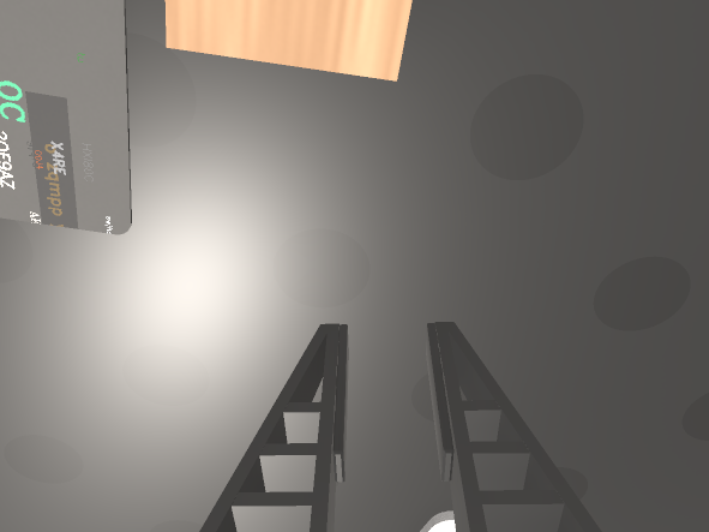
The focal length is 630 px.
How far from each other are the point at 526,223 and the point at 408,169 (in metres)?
0.027

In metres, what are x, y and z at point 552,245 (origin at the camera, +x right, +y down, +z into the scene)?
(0.041, -0.004, 0.131)

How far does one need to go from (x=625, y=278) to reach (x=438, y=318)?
41mm

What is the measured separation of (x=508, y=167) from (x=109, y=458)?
12.9cm

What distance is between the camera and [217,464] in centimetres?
17.2

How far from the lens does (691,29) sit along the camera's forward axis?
10.6 centimetres

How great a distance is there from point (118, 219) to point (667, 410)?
14.0cm

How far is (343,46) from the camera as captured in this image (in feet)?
0.289

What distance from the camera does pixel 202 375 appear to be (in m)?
0.152

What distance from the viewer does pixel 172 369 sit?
0.495ft

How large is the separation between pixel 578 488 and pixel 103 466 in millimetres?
133

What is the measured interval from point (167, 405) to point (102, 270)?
0.042 meters

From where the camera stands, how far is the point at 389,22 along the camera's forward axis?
0.283 feet

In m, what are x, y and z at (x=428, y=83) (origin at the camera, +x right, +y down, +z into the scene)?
(0.013, -0.032, 0.111)

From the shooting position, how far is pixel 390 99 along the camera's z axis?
0.369 ft

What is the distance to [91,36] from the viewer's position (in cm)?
10.5

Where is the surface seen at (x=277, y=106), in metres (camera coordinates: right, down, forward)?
(-0.014, -0.029, 0.113)

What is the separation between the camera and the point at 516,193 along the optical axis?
124 millimetres
